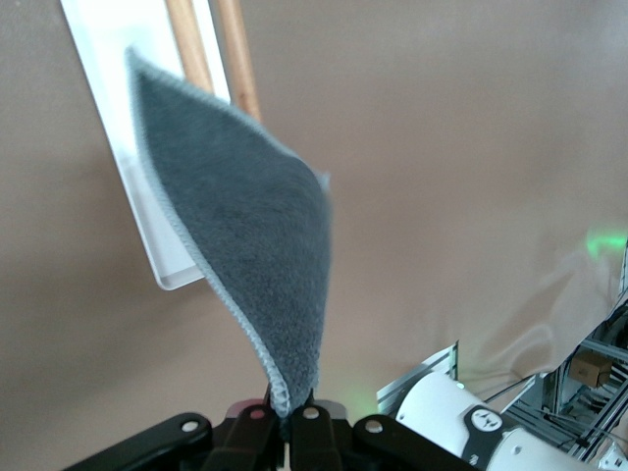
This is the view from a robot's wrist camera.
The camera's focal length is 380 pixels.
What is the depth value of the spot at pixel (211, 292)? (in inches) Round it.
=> It's 15 in away.
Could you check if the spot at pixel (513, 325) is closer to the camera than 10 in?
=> no
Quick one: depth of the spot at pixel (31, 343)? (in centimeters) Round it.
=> Its depth is about 29 cm.
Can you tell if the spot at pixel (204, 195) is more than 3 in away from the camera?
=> yes
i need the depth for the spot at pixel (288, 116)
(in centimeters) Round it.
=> Maybe 39 cm.
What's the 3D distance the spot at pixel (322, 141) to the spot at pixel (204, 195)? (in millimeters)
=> Around 272 mm, point to point.
